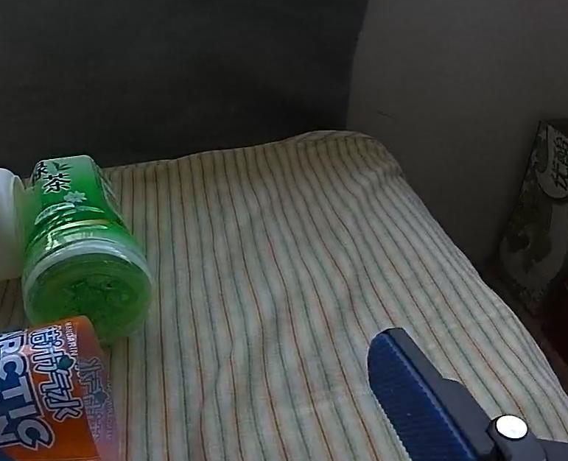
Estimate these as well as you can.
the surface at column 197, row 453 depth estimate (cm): 17.6
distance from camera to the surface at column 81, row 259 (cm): 18.6
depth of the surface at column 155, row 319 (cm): 23.5
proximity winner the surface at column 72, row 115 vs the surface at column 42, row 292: surface at column 42, row 292
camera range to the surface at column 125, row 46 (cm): 34.2
